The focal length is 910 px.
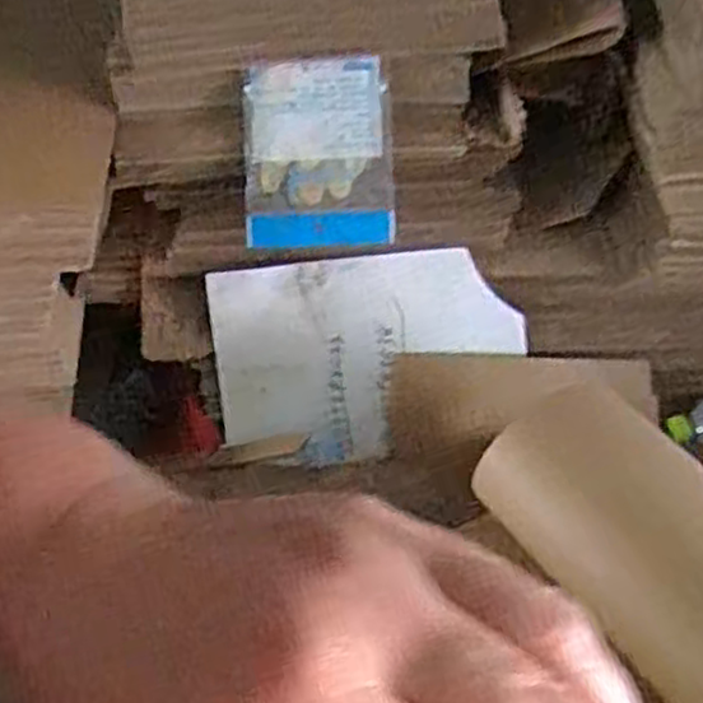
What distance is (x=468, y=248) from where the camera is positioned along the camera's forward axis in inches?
36.65

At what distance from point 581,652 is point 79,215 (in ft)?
2.257

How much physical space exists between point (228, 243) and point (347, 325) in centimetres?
14.9

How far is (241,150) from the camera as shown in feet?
2.886

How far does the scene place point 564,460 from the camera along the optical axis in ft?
2.511

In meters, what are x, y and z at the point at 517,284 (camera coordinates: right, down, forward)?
(0.170, -0.069, 0.960)

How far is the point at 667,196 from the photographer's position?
2.856 feet

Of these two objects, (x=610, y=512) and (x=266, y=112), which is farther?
(x=266, y=112)

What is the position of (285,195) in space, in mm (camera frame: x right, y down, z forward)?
(-64, -150, 875)

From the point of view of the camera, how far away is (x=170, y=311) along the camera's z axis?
959mm

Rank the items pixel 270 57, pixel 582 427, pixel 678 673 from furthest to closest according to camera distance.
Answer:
pixel 270 57 → pixel 582 427 → pixel 678 673

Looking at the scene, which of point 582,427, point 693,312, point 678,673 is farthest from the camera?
point 693,312

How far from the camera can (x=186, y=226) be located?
926 millimetres

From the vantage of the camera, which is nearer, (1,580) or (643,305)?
(1,580)

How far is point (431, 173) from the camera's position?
90.8cm

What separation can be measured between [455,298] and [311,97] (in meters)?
0.249

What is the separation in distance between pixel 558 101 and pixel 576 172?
7.7 cm

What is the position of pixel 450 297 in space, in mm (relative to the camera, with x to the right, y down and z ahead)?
(100, -55, 945)

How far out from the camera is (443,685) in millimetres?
176

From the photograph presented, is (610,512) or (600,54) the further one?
(600,54)

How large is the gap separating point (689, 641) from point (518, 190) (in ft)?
1.485

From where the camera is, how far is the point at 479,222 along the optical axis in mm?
949
